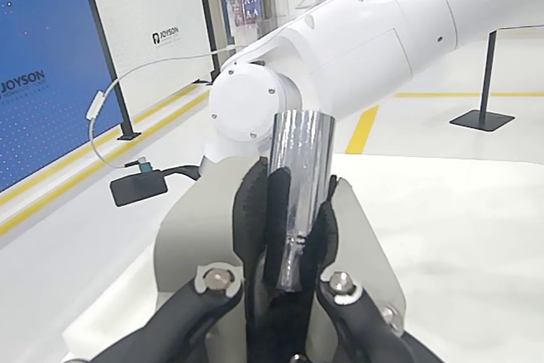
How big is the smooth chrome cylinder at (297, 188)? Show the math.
True size: about 5.5 cm
Endpoints: (288, 291), (304, 110)
Size in pixels = sqrt((304 - 288)^2 + (291 - 110)^2) = 182 px
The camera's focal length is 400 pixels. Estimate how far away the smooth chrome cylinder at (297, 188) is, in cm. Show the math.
Distance from the camera = focal length * true size / size in pixels = 400 * 5.5 / 182 = 12.1 cm
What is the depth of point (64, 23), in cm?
239.8
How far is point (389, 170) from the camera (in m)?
0.741
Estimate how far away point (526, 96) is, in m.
2.735
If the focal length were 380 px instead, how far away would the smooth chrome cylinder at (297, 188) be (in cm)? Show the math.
Distance from the camera = focal length * true size / size in pixels = 380 * 5.5 / 182 = 11.5 cm
